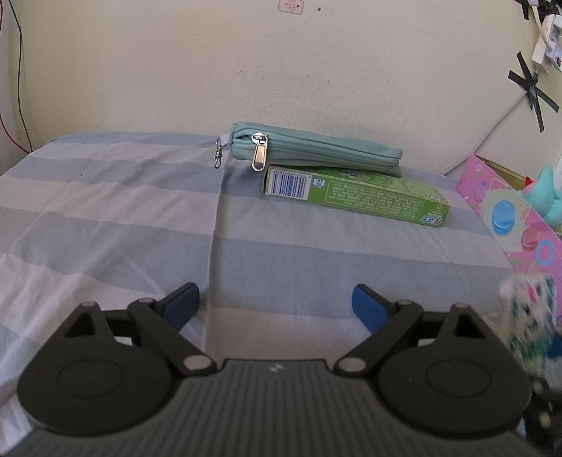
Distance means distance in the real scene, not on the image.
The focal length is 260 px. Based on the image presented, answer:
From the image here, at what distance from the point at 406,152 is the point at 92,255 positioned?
0.466 meters

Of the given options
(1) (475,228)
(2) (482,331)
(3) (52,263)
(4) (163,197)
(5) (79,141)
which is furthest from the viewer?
(5) (79,141)

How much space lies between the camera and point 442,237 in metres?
0.241

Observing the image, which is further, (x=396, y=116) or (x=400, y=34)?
(x=396, y=116)

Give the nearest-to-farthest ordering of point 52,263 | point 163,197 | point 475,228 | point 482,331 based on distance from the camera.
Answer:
point 482,331 < point 52,263 < point 163,197 < point 475,228

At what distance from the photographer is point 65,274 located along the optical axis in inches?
5.65

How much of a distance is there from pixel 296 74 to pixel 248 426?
1.294ft

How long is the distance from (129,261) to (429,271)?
24.2cm

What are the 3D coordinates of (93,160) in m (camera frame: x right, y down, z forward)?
(-0.242, -0.086, 0.280)

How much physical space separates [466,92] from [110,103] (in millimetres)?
619

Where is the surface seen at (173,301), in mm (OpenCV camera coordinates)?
(-44, 33, 104)

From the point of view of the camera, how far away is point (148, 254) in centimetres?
17.5

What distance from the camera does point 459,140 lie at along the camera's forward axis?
38.1cm

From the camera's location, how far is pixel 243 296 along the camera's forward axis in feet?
0.527

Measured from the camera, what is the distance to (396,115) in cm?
36.6

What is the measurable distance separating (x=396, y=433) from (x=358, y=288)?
0.096 metres

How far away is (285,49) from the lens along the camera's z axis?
12.28 inches

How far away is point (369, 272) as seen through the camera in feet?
0.627

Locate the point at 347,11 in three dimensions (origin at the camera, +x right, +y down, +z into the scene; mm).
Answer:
(104, -305, 270)

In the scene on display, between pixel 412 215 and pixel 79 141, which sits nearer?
pixel 412 215

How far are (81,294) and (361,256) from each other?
0.212 m

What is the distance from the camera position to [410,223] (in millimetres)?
254

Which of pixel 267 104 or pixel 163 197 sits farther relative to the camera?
pixel 267 104
